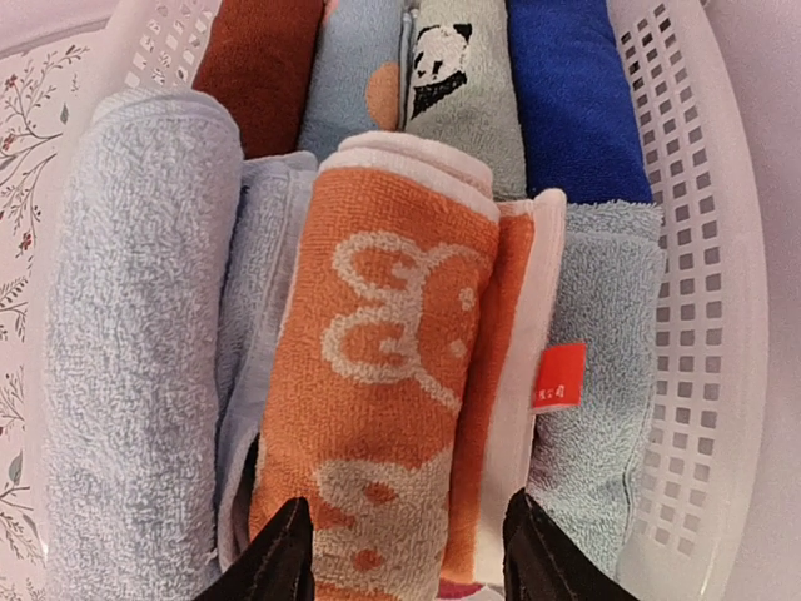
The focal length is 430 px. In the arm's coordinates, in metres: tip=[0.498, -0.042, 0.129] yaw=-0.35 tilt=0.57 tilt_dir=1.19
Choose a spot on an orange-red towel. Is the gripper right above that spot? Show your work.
Orange-red towel: pixel (254, 69)
Going straight down, the gripper lands at: (408, 513)
Offset right in the picture ≈ -0.062 m
Offset up in the picture ≈ 0.161 m
Picture right, in the arm's axes = (cos(yaw), sin(yaw)) = (cos(-0.35), sin(-0.35)) = (0.939, -0.343)
Picture up, in the arm's axes = (-sin(yaw), cos(yaw)) = (0.343, 0.939)
Move = offset right × picture right + offset up × picture up = -0.062 × (0.939, -0.343) + 0.161 × (0.343, 0.939) = (-0.003, 0.172) m
Target = tip + move = (0.498, -0.042) + (-0.003, 0.172) = (0.495, 0.130) m
Length of the move = √((-0.003)² + 0.172²) = 0.172 m
Lined up (within 0.02 m)? 0.172 ≥ 0.02, so no
